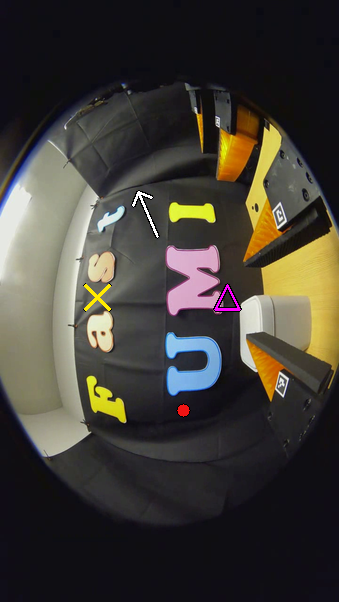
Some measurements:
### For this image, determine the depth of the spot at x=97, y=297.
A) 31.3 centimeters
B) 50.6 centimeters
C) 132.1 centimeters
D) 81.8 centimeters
D

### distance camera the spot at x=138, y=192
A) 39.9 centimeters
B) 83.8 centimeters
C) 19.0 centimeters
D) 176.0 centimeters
B

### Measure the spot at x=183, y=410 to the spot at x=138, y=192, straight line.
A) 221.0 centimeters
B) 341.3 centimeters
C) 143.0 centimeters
C

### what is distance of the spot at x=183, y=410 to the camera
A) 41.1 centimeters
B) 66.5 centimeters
B

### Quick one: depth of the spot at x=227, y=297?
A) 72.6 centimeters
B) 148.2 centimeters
A

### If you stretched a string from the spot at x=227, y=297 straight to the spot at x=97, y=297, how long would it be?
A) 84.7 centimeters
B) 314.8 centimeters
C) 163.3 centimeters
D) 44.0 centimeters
A

